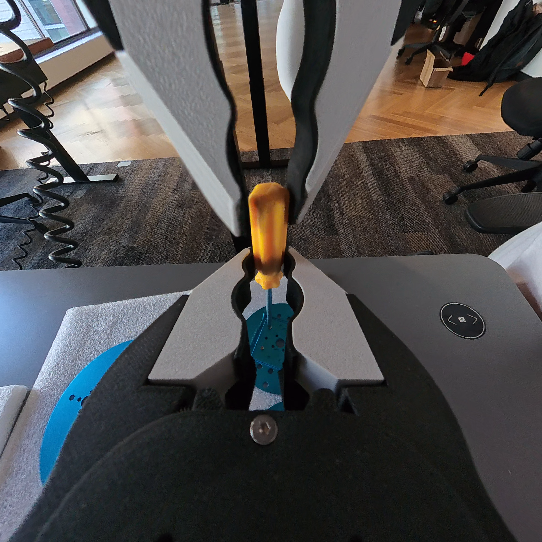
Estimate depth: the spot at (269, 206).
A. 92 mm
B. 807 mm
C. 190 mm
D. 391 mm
A
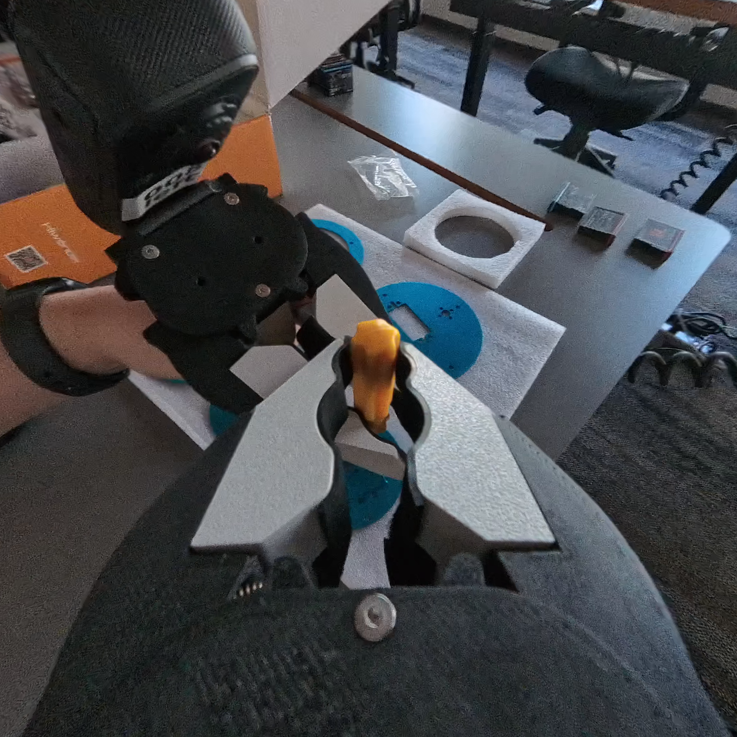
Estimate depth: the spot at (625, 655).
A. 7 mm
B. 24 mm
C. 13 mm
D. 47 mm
D
